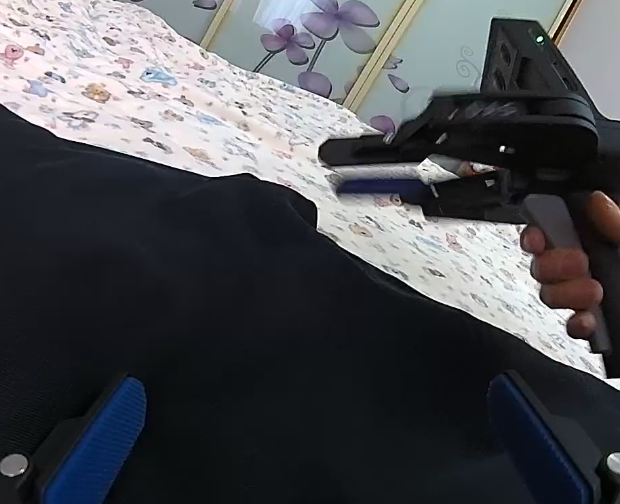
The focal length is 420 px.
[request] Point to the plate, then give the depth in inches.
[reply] Plate not visible.
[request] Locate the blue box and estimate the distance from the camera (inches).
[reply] No blue box visible.
